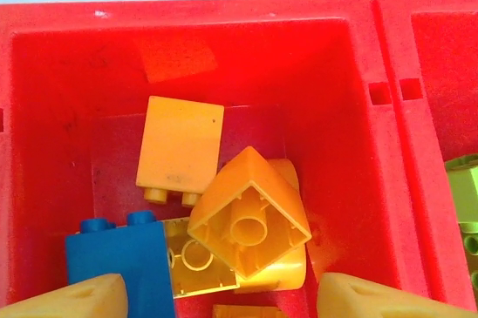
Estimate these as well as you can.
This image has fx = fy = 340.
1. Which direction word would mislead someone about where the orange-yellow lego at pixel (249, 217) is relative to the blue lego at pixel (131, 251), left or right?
left
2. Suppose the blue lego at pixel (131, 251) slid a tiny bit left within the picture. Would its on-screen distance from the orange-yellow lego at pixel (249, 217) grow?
yes
